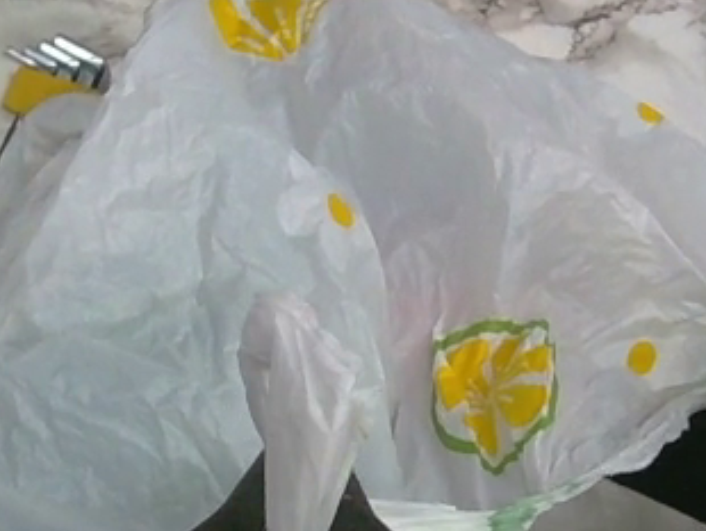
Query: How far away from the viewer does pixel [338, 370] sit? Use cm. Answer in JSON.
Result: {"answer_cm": 9.4}
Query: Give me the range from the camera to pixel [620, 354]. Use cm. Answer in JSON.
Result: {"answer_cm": 28.5}
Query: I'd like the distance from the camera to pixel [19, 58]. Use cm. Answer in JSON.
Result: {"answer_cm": 33.7}
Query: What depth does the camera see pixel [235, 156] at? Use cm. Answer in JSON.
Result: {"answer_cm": 25.7}
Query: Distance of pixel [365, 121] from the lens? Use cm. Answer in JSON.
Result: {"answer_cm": 28.0}
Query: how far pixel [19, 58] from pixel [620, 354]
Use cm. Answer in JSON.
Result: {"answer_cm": 24.0}
